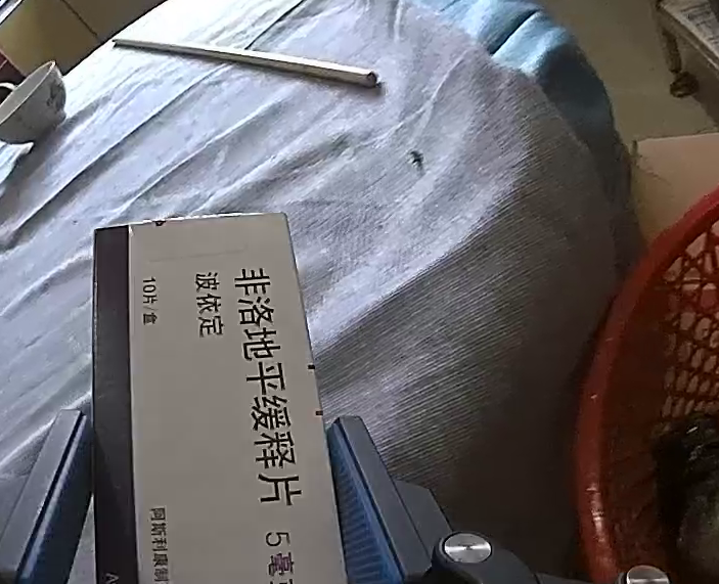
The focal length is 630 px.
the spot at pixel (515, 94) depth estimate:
25 centimeters
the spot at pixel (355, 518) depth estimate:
10 centimeters
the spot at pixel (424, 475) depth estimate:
19 centimeters
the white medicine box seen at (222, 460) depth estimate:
11 centimeters
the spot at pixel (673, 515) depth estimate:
23 centimeters
